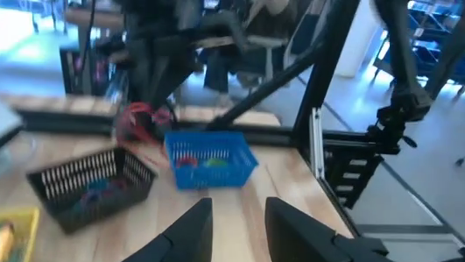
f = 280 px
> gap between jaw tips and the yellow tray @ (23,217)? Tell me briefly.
Distance is 0.337 m.
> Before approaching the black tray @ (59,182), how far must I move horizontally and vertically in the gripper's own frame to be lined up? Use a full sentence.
The gripper should go 0.252 m to the left and 0.125 m down.
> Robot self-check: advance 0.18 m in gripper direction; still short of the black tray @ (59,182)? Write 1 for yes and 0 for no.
1
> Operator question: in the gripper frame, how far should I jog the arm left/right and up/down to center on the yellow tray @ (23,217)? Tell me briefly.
Go 0.243 m to the left and 0.125 m down.
